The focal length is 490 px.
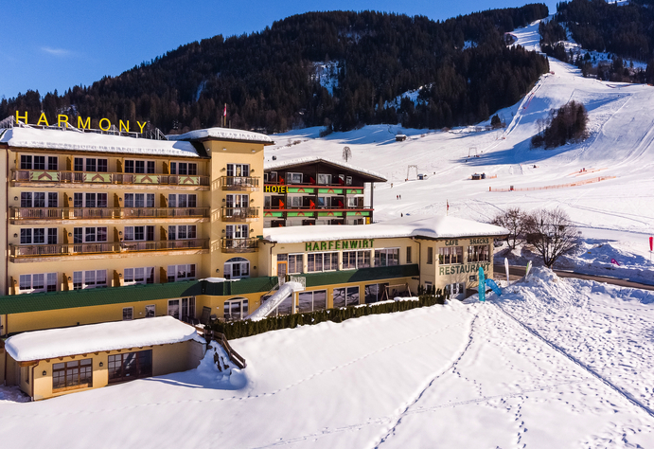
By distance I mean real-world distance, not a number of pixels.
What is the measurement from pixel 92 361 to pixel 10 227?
1020 cm

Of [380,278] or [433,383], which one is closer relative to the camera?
[433,383]

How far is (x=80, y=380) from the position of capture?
2849 cm

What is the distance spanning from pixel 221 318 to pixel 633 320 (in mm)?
28681

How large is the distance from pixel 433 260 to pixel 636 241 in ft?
93.9

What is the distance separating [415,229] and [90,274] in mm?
25535

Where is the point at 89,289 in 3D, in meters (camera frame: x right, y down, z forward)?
(-15.13, 4.12, 32.06)

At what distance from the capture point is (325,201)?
164 feet

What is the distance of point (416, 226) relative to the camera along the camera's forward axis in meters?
43.7

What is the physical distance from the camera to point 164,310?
35131 mm

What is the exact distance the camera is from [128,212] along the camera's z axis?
34.1 metres

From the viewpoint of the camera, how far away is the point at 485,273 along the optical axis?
4404cm

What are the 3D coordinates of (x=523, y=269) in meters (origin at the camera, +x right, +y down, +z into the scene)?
(21.06, 4.80, 51.58)

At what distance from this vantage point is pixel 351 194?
168ft

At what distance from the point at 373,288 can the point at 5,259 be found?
26716 mm

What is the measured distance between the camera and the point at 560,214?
2392 inches

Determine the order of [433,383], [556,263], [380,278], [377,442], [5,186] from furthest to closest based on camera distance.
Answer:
[556,263], [380,278], [5,186], [433,383], [377,442]

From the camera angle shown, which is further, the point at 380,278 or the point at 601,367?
the point at 380,278

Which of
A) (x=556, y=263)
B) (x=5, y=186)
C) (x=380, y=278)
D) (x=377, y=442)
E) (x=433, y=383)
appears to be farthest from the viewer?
(x=556, y=263)

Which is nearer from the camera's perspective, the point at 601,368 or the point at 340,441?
the point at 340,441

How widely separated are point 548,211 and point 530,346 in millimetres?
38916

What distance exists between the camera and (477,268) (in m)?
43.6

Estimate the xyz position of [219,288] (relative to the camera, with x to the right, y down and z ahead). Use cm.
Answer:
(-761, 452, 3521)
